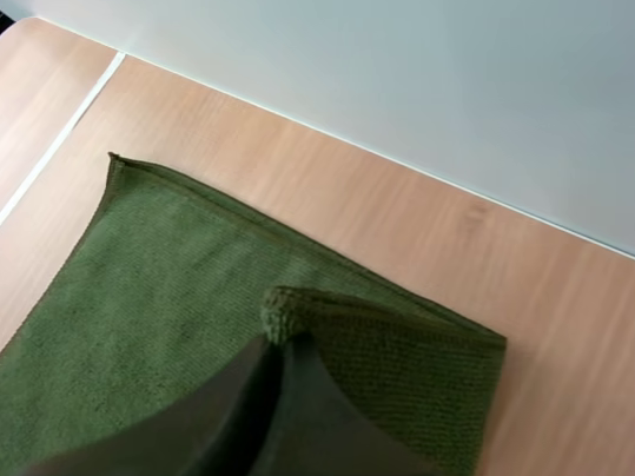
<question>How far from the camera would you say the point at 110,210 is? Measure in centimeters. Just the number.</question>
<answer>32.3</answer>
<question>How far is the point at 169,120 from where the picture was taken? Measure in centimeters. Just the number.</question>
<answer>34.0</answer>
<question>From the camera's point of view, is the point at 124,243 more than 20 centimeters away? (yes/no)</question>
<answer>Yes</answer>
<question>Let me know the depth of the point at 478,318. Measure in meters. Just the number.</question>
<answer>0.202</answer>
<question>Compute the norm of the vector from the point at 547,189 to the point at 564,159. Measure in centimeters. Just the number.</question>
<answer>3.0</answer>
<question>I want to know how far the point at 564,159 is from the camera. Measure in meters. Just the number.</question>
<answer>0.147</answer>
